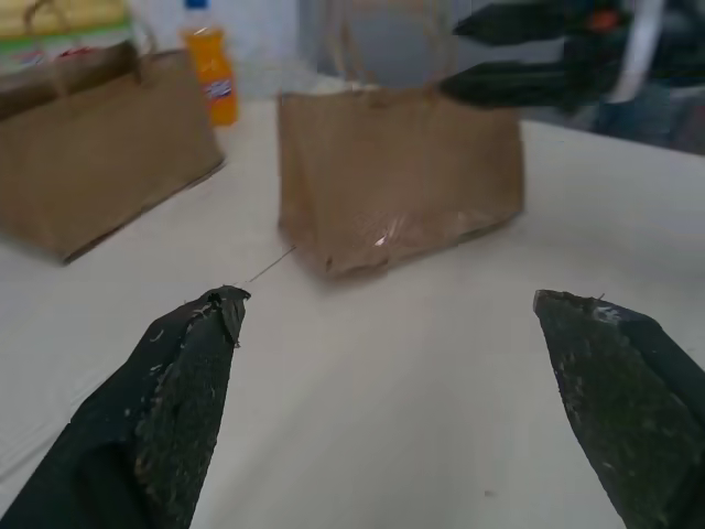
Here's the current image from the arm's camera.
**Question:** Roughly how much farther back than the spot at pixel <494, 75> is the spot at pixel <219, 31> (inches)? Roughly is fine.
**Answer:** 11 inches

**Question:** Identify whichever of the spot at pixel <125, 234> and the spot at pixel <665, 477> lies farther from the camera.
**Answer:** the spot at pixel <125, 234>

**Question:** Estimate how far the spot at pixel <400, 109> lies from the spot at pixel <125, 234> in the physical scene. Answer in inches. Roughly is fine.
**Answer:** 11 inches

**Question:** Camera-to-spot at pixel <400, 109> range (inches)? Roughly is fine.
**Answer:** 13 inches

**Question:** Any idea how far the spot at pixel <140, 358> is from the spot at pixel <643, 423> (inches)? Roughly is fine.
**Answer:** 3 inches

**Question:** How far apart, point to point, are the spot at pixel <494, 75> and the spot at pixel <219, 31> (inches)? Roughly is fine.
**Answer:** 17 inches

